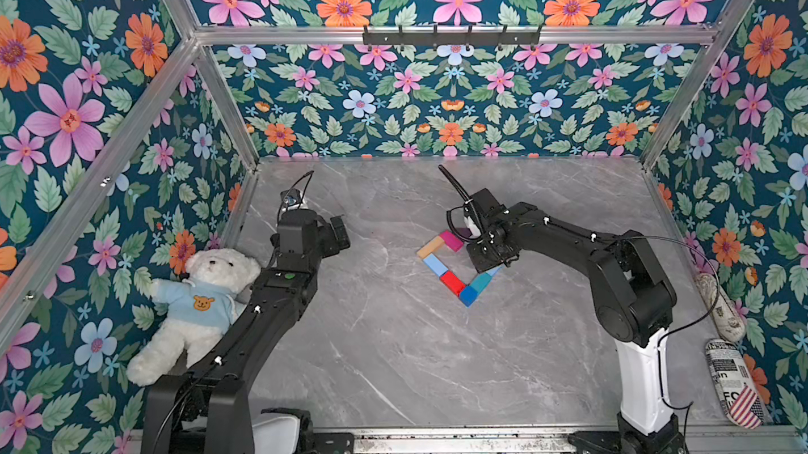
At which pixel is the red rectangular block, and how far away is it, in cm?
(451, 281), 97.9 cm
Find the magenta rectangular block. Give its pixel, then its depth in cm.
(450, 239), 102.9 cm
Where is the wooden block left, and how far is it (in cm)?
(437, 242), 103.0 cm
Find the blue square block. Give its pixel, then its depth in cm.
(468, 294), 94.6 cm
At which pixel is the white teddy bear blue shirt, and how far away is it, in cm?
(197, 305), 84.9 cm
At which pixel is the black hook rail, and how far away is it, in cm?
(373, 34), 93.5 cm
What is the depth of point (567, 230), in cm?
64.2
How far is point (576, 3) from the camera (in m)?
0.909
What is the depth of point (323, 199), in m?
1.141
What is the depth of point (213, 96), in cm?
105.5
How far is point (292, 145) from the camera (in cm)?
123.1
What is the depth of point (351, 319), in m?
0.922
